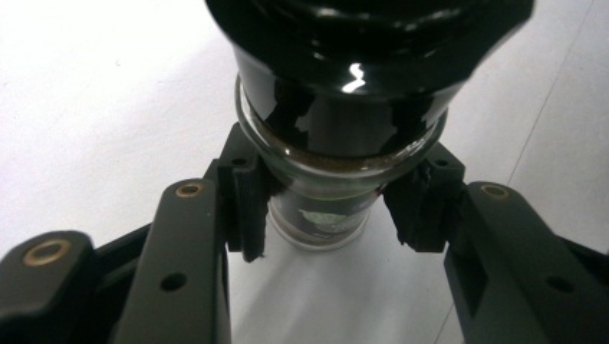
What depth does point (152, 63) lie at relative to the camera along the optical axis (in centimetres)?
16.4

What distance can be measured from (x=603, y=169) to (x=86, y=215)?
0.751 ft

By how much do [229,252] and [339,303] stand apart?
4.7cm

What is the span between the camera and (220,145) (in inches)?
5.69

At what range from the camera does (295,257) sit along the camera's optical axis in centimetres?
12.4

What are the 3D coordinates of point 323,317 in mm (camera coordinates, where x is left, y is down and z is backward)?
(-7, 54, -115)

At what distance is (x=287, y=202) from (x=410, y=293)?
0.240ft

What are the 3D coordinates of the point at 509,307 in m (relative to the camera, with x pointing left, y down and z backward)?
(-0.024, 0.016, -0.037)

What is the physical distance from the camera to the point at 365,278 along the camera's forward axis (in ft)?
0.397

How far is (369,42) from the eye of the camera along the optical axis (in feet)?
0.104

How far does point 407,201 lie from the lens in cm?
7.2

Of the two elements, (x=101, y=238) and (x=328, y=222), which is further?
(x=101, y=238)

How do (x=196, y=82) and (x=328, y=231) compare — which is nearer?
(x=328, y=231)

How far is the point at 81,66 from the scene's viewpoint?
16.3 centimetres

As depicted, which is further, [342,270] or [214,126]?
[214,126]

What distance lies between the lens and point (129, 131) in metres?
0.147

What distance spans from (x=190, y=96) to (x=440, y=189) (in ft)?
0.433
